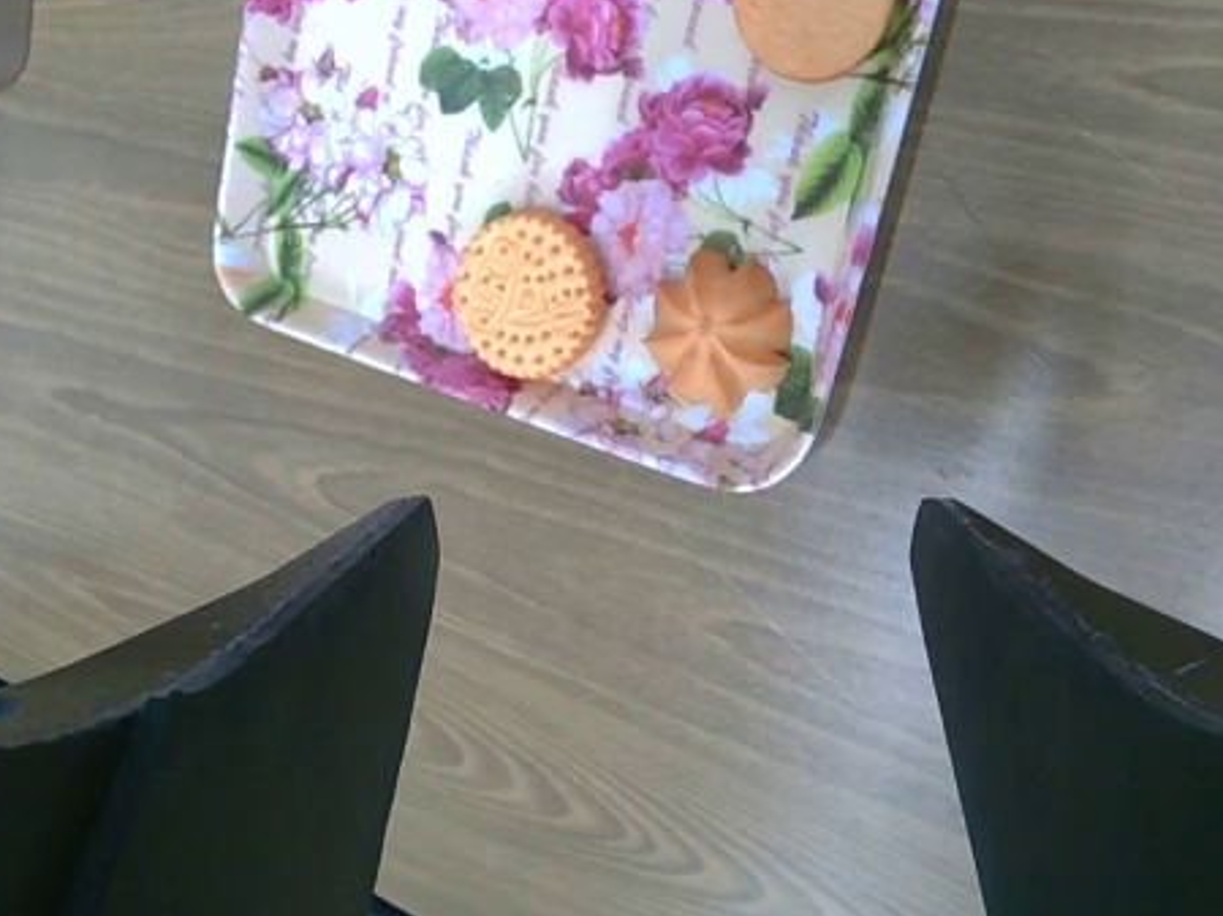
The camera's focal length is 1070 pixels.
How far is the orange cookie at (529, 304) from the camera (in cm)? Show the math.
Real size: about 4.7 cm
Opposite edges: (529, 213), (529, 379)
Size in the image = 379 - 213 = 166 px
Distance from the camera = focal length * real size / size in the image = 1070 * 4.7 / 166 = 30.3 cm
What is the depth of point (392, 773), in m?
0.129
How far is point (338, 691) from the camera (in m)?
0.109
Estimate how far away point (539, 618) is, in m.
0.334
